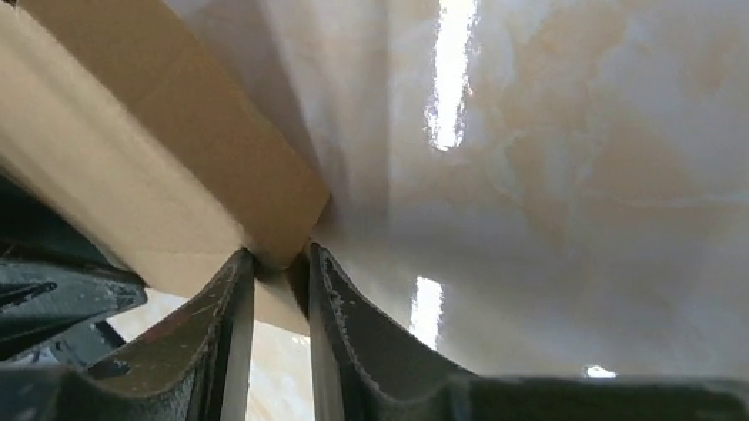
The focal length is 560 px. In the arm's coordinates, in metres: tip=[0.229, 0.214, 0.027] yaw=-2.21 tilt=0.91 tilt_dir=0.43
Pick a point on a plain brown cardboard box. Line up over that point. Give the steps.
Plain brown cardboard box: at (82, 86)
Spot straight below the gripper: (281, 260)
Gap right in the image ≈ -0.031 m
Gap up in the image ≈ 0.047 m
Image right, in the arm's axes = (cos(yaw), sin(yaw)) = (cos(-2.21), sin(-2.21)) = (-0.597, -0.803)
Image up, in the arm's axes = (-sin(yaw), cos(yaw)) = (0.803, -0.597)
Move = gap right × image right + gap up × image up = -0.031 × (-0.597, -0.803) + 0.047 × (0.803, -0.597) = (0.056, -0.003) m
Goal = tip + move = (0.229, 0.214) + (0.056, -0.003) = (0.285, 0.211) m
Length of the move = √(0.056² + (-0.003)²) = 0.056 m
Already lined up (within 0.02 m)? 0.056 ≥ 0.02, so no
